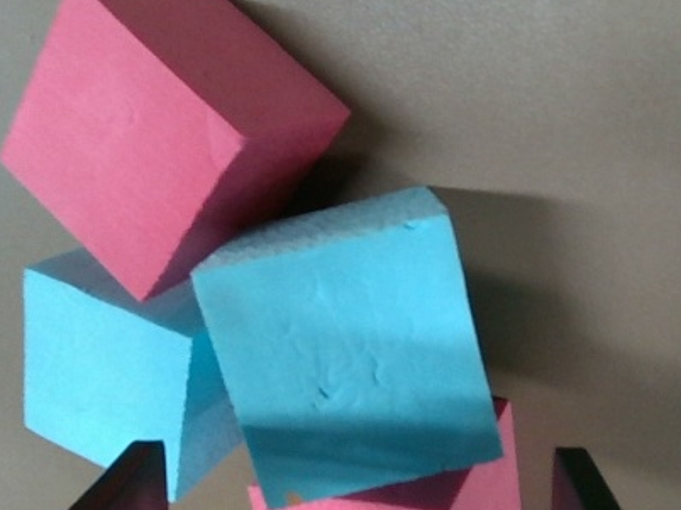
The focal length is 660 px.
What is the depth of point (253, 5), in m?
0.206
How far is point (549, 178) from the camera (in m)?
0.187
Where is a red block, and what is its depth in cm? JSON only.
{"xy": [168, 127], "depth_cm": 15.7}
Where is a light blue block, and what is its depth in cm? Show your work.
Pixel: (337, 317)
Opposite edges: (226, 381), (471, 319)
Size in pixels = √((471 - 226)² + (381 - 319)²) = 253 px
Physical size ≈ 5.8 cm
Depth = focal length × physical size / size in pixels = 660 × 5.8 / 253 = 15.1 cm
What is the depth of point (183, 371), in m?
0.179
